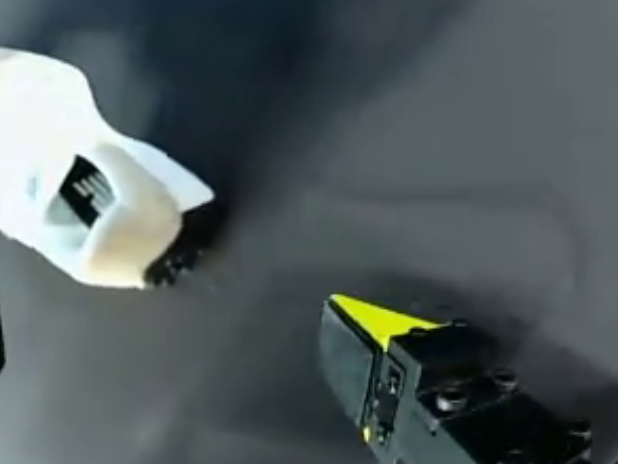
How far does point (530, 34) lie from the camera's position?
297 millimetres

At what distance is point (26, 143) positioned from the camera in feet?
0.837

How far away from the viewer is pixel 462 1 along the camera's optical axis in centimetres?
29.9

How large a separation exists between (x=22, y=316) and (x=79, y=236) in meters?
0.152

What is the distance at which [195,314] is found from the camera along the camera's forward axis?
13.24 inches

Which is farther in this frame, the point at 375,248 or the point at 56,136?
the point at 375,248

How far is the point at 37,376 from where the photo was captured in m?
0.355

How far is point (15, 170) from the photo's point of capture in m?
0.255

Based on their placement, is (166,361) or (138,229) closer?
(138,229)

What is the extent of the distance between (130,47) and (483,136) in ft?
0.946

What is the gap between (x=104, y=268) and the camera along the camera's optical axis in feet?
0.739

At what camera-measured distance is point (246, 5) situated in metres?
0.311

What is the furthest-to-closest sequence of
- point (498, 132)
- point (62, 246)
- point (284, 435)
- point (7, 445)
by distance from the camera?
1. point (7, 445)
2. point (284, 435)
3. point (498, 132)
4. point (62, 246)

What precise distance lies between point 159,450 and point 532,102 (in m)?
0.405

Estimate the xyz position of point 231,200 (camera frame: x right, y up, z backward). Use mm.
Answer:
(-57, 23, -326)

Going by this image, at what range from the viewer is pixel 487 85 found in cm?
30.5

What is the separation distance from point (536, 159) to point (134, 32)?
33.8 cm

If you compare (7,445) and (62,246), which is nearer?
(62,246)

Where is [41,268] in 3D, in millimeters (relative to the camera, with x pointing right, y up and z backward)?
(-231, -41, -346)

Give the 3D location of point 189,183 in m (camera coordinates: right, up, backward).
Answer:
(-0.086, 0.035, -0.312)

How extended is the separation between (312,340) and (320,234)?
0.079m

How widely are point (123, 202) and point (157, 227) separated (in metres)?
0.030

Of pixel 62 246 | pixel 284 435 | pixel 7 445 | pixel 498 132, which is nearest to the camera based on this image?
pixel 62 246
